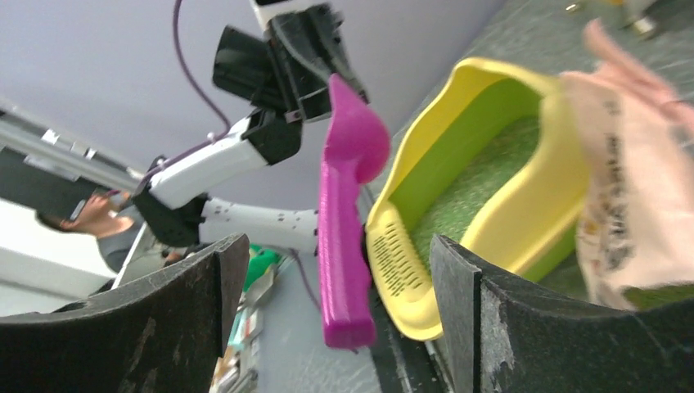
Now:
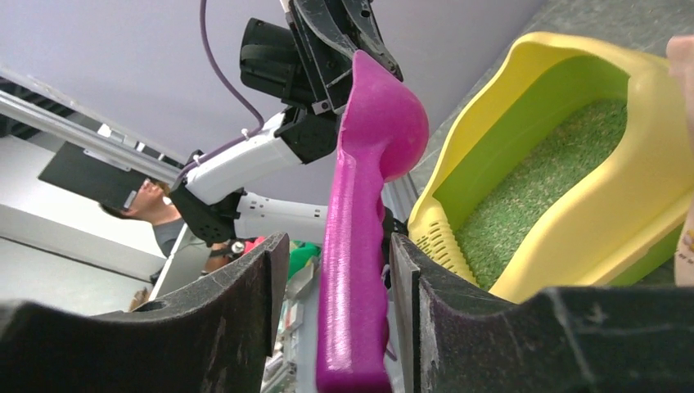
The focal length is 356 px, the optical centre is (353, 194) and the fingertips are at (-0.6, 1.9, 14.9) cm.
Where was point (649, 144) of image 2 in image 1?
[558, 151]
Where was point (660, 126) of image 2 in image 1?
[566, 137]
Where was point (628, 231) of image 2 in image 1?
[547, 221]
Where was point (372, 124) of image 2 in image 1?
[350, 144]
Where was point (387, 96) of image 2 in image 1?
[361, 120]
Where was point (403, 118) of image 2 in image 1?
[373, 139]
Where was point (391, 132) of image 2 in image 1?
[363, 150]
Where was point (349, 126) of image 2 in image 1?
[331, 144]
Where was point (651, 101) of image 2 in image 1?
[559, 118]
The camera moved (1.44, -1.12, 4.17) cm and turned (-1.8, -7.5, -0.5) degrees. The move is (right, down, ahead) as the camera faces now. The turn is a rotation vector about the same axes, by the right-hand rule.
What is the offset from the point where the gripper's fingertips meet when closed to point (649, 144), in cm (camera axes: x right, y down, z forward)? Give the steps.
Same point in image 1: (558, 151)
Lens distortion: small, but the shift is too small to rely on once the turn is undone
Estimated depth ~ 25.9 cm
Right of the camera ~ 21.8 cm
Down from the camera ~ -3.7 cm
From the fingertips = (right, down, depth) - fingertips = (21.8, -3.7, 25.9) - (-0.6, 1.9, 14.9) = (22.4, -5.6, 11.0) cm
Between the fingers? no
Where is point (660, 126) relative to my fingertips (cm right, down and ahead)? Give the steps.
Same point in image 1: (566, 137)
Lens distortion: small, but the shift is too small to rely on once the turn is undone
Estimated depth ~ 25.6 cm
Right of the camera ~ 22.4 cm
Down from the camera ~ -5.0 cm
From the fingertips = (right, down, depth) - fingertips = (22.4, -5.0, 25.6) - (-0.6, 1.9, 14.9) = (23.0, -6.9, 10.7) cm
Between the fingers? no
